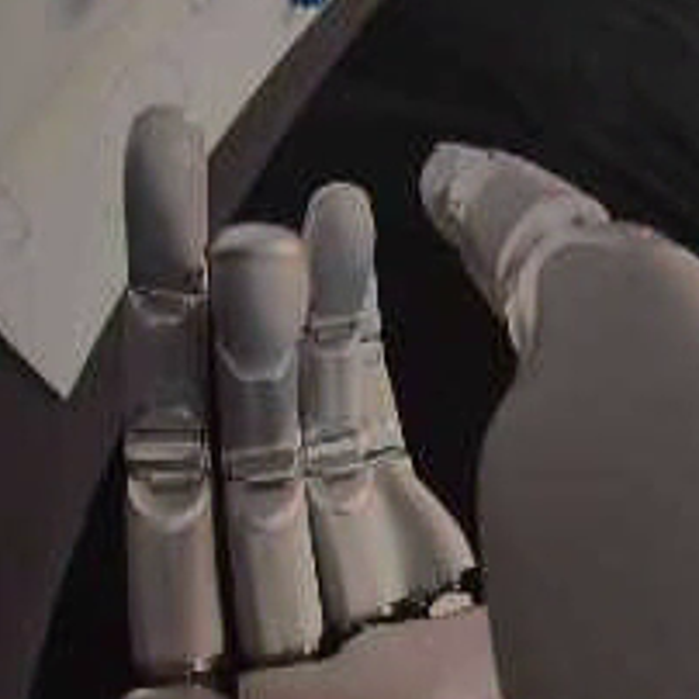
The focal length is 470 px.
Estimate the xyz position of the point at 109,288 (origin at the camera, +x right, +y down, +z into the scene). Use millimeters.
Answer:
(-123, -24, 227)

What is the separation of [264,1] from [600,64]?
1.257 metres

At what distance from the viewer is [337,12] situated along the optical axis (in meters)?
0.385

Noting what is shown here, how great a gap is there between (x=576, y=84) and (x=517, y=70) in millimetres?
176

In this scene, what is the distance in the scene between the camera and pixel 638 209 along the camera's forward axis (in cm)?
95.6

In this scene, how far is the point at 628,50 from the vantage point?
116.0 cm

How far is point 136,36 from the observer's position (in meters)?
0.171

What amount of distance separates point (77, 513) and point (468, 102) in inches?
40.58

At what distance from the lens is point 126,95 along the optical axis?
182 mm

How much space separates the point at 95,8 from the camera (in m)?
0.142

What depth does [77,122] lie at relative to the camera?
161 millimetres

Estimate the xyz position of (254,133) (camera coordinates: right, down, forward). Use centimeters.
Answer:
(-7.6, -12.9, 34.3)

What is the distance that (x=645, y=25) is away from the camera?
1221mm

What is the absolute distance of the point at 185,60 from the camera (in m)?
0.211

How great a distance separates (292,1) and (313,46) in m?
0.096

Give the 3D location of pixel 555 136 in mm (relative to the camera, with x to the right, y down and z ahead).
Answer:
(483, -421, 1008)
